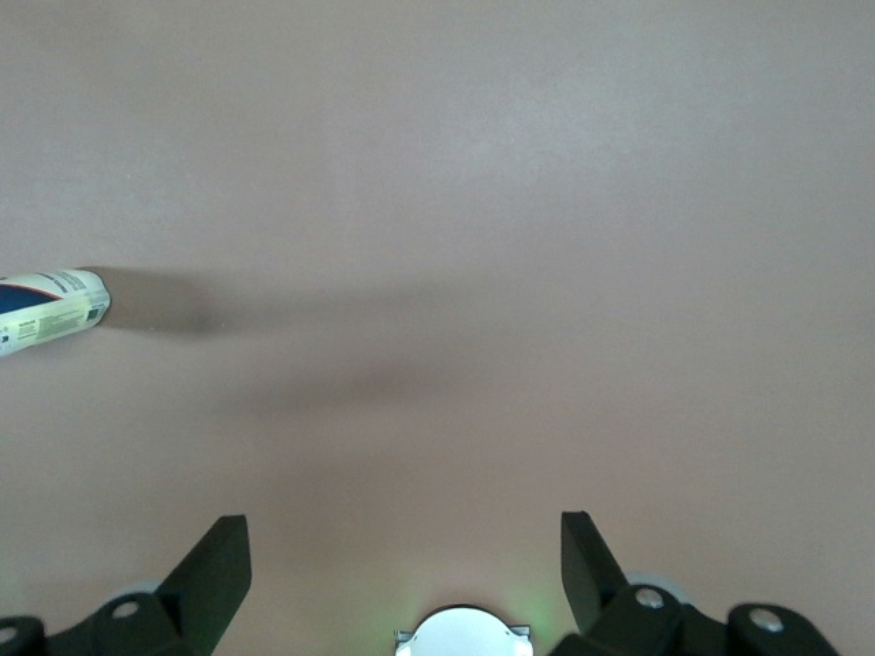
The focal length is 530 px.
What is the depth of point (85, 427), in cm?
68.1
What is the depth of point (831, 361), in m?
0.61
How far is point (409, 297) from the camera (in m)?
0.62
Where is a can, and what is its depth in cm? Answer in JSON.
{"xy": [47, 310], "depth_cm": 51.7}
